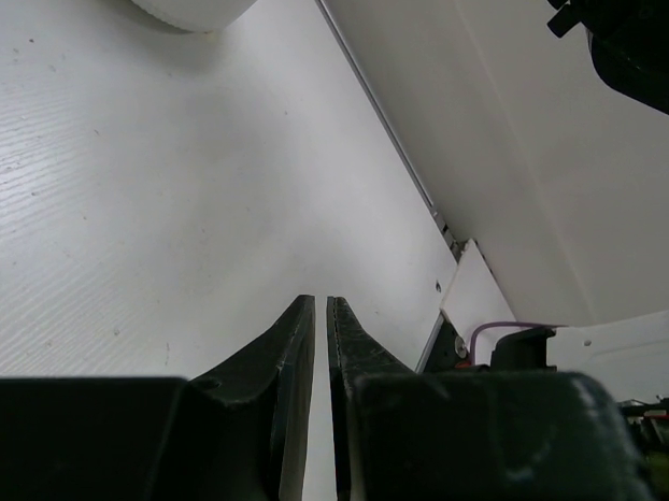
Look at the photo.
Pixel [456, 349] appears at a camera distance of 54.6 centimetres.
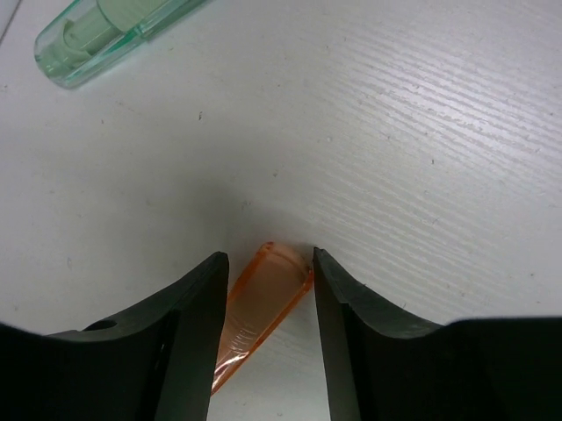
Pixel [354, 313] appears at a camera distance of 8.1 centimetres.
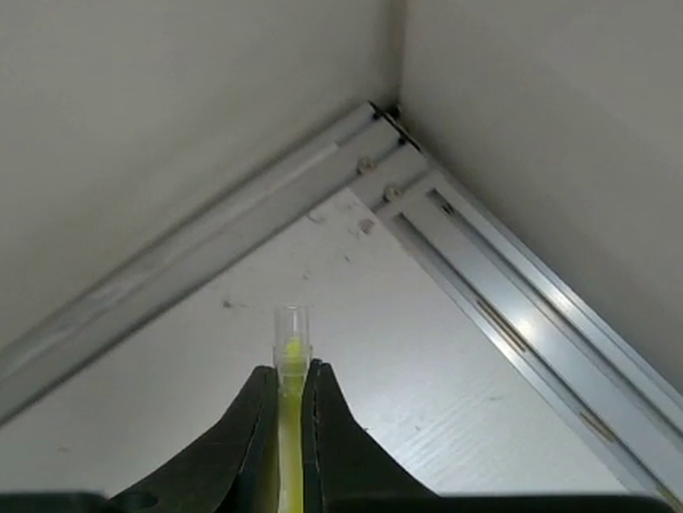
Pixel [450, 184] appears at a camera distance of 44.5 centimetres.
